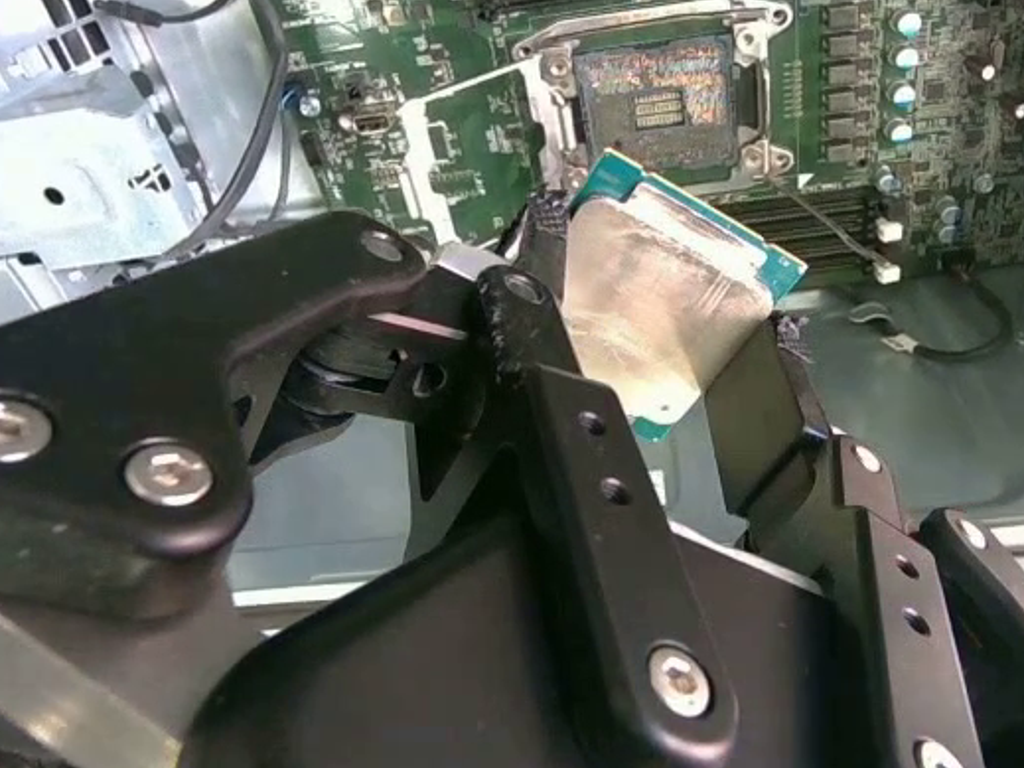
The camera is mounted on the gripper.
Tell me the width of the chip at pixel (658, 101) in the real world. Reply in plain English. The true width of the chip at pixel (658, 101) is 2.2 in.
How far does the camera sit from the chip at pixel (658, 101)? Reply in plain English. From where the picture was taken, the chip at pixel (658, 101) is about 11.7 in away.
